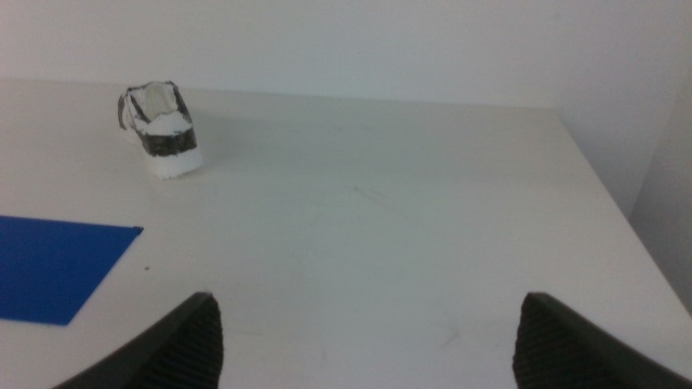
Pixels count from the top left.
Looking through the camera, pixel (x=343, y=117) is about 0.58 meters away.
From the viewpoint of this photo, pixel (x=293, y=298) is 0.32 meters away.
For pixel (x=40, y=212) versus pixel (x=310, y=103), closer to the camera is pixel (x=40, y=212).
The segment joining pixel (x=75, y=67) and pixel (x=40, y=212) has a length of 0.31 meters.
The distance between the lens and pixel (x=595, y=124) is 0.63 meters.
